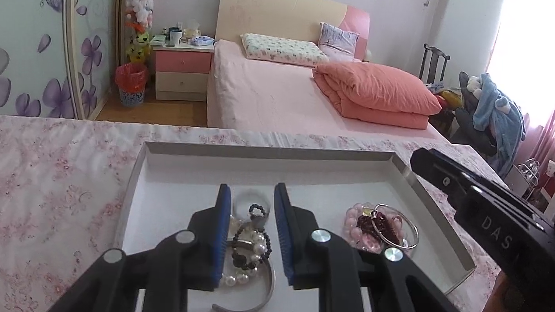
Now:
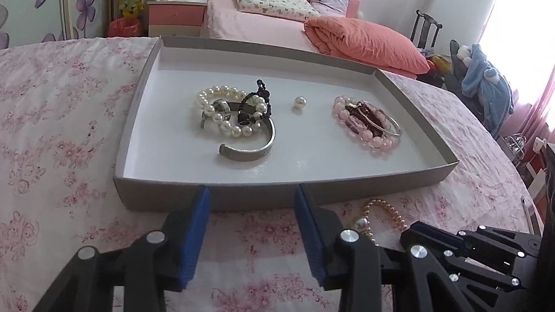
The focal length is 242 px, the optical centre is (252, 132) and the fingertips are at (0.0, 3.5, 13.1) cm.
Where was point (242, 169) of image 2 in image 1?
out of view
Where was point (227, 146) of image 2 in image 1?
[220, 304]
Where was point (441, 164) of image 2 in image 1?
[460, 272]
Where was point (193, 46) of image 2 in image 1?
[182, 153]
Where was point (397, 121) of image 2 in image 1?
[415, 221]
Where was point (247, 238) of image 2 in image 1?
out of view
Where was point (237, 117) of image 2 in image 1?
[232, 258]
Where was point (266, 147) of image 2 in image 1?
[264, 303]
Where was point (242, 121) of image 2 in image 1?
[238, 267]
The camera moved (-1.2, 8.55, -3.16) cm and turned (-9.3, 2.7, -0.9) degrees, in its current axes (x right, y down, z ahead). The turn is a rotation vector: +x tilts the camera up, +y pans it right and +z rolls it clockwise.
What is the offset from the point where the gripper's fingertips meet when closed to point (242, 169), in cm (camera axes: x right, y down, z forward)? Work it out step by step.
Same point in image 1: out of view, so can't triangulate
Depth ≈ 18.1 cm
Right of the camera = (x − centre x) × depth ÷ focal length = (242 − 252) × 18.1 ÷ 242 = -0.7 cm
Down from the camera = (y − centre y) × depth ÷ focal length = (169 − 132) × 18.1 ÷ 242 = 2.8 cm
From the fingertips = (right, down, depth) − fingertips = (-0.7, 2.8, 18.1) − (0.0, 3.5, 13.1) = (-0.7, -0.7, 5.0) cm
Between the fingers? no
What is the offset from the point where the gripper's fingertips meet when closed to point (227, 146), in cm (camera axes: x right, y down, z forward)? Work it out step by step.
Same point in image 1: (220, 304)
Lens distortion: too large to triangulate
Depth ≈ 18.2 cm
Right of the camera = (x − centre x) × depth ÷ focal length = (227 − 252) × 18.2 ÷ 242 = -1.9 cm
Down from the camera = (y − centre y) × depth ÷ focal length = (146 − 132) × 18.2 ÷ 242 = 1.1 cm
From the fingertips = (right, down, depth) − fingertips = (-1.9, 1.1, 18.2) − (0.0, 3.5, 13.1) = (-1.9, -2.4, 5.1) cm
Between the fingers? no
